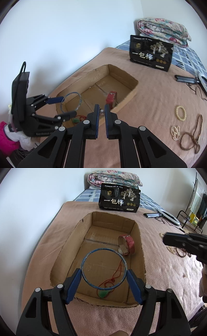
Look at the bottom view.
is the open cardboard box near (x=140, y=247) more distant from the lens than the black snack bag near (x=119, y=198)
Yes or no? No.
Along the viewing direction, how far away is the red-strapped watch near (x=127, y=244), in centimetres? 19.4 cm.
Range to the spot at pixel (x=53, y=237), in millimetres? 259 mm.
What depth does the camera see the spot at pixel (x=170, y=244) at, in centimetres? 9.9 cm.
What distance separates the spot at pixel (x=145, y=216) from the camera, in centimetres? 42.8 cm.
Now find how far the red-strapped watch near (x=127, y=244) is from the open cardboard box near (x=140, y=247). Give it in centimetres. 3.4 cm.
